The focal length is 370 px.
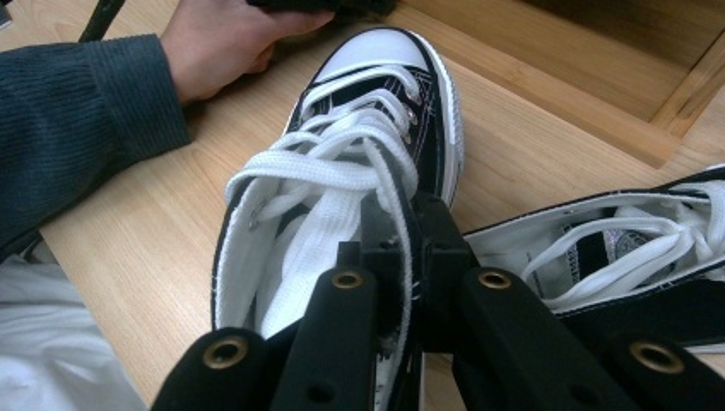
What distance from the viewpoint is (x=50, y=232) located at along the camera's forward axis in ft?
0.931

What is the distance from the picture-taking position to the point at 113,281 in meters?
0.257

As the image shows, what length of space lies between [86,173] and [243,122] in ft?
0.377

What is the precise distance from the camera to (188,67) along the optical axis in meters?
0.266

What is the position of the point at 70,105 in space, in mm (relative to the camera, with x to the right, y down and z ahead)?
(-185, -63, 234)

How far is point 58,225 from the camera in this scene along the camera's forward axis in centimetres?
28.6

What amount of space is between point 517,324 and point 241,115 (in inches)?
11.37

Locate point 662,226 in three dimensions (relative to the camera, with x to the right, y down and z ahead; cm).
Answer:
(12.6, 0.9, 15.5)

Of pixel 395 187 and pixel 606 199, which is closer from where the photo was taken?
pixel 395 187

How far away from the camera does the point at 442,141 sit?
0.481 ft

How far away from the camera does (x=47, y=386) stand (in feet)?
0.817

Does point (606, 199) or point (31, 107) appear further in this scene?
point (31, 107)

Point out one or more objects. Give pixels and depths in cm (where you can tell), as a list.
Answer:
- white laces [342,154]
- dark sleeve [77,120]: 23.7 cm
- sneaker [377,59]

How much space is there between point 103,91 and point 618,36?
1.198 feet

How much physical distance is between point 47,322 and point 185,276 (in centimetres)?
14.2

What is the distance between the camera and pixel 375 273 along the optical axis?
0.082 m

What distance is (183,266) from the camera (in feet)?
0.834

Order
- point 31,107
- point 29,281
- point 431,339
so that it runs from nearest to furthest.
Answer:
point 431,339 → point 31,107 → point 29,281
